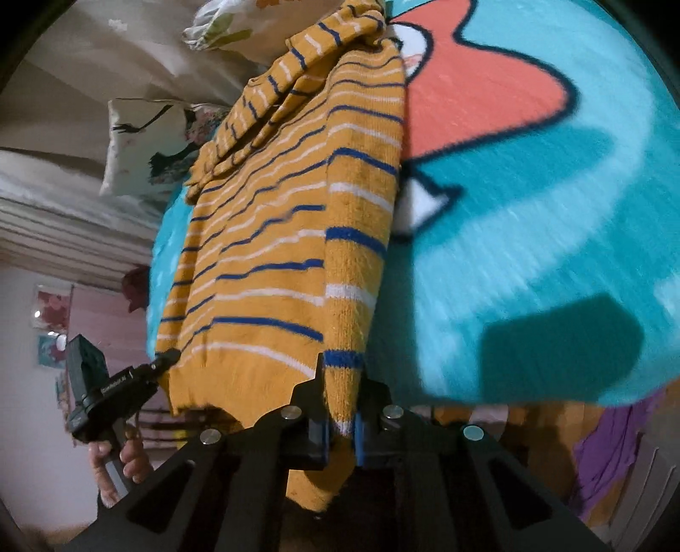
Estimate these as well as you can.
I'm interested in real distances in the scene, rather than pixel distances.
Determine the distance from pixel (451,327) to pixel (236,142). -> 32.3 centimeters
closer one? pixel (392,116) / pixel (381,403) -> Pixel (381,403)
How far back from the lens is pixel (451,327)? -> 10.4 centimeters
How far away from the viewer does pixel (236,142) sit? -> 27.8 centimeters
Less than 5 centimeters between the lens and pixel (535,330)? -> No
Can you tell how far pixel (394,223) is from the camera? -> 13.2 centimeters
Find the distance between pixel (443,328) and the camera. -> 10.6 centimeters
